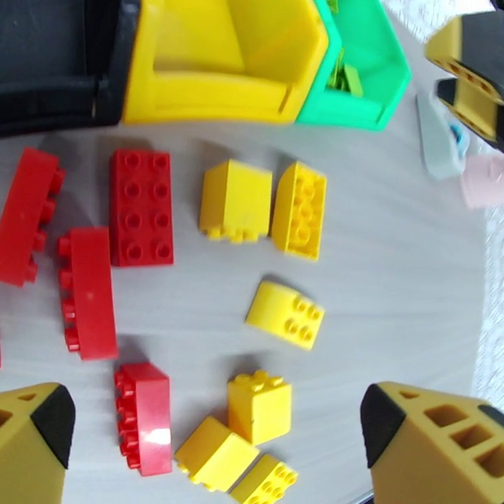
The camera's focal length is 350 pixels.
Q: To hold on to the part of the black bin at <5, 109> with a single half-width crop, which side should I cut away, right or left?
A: right
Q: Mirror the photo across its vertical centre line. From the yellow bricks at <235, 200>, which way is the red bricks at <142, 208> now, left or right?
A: right
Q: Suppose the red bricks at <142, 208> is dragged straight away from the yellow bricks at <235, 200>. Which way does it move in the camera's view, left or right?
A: left
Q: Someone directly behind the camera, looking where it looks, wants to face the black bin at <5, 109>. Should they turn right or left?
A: left
